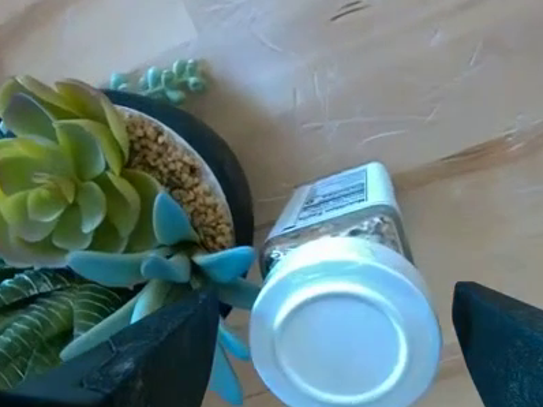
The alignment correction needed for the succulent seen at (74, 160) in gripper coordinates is 7.4 centimetres to the left and 2.9 centimetres up.
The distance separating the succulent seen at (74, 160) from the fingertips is 8.5 centimetres.
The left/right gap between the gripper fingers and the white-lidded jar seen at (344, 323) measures 0.2 centimetres to the right.
